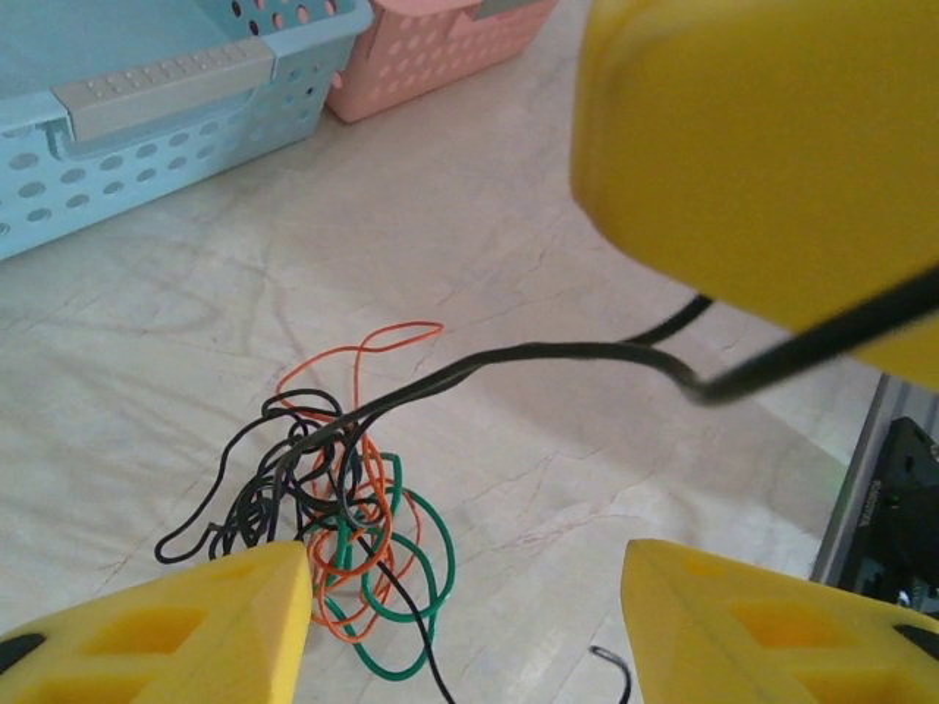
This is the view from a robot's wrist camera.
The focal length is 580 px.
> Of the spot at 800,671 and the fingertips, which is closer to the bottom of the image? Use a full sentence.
The spot at 800,671 is nearer the bottom of the image than the fingertips.
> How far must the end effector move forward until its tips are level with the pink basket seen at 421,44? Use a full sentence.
The pink basket seen at 421,44 lies ahead of the gripper tips, along the gripper axis, by 28.4 centimeters.
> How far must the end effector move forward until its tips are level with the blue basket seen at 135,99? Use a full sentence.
The blue basket seen at 135,99 lies ahead of the gripper tips, along the gripper axis, by 14.0 centimeters.
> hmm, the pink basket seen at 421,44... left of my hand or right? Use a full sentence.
Compared with the jaws, the pink basket seen at 421,44 is off to the left.
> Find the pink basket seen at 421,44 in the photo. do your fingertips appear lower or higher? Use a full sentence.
In the photo, the fingertips appear lower than the pink basket seen at 421,44.
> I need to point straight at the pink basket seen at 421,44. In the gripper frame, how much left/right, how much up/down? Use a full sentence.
In the tool frame, pointing the fingers straight at the pink basket seen at 421,44 calls for a shift of 2.1 centimeters left and 8.7 centimeters up.
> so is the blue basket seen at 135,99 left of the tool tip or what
yes
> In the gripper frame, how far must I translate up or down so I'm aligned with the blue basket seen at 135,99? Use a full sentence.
The TCP, moving up or down in the end effector's frame to center on the blue basket seen at 135,99, needs to go 6.5 centimeters up.
